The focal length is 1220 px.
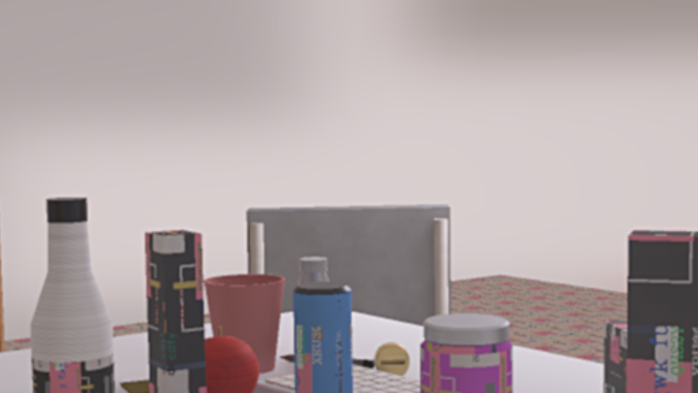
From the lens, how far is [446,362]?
93.4cm

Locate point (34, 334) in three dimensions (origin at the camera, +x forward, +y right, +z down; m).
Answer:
(0.876, -0.229, 0.100)

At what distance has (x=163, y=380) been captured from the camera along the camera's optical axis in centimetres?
106.9

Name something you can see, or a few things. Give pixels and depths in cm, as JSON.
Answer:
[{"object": "can", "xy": [324, 355], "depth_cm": 107.4}, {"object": "cup", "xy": [247, 311], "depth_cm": 132.1}, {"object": "box", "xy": [175, 321], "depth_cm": 106.3}]

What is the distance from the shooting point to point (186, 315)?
1068 millimetres

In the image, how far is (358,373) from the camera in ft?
4.136

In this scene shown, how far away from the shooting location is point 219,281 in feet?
4.552

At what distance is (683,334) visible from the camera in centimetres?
96.7

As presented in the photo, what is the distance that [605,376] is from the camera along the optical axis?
1169 millimetres

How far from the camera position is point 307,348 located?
107.7 cm
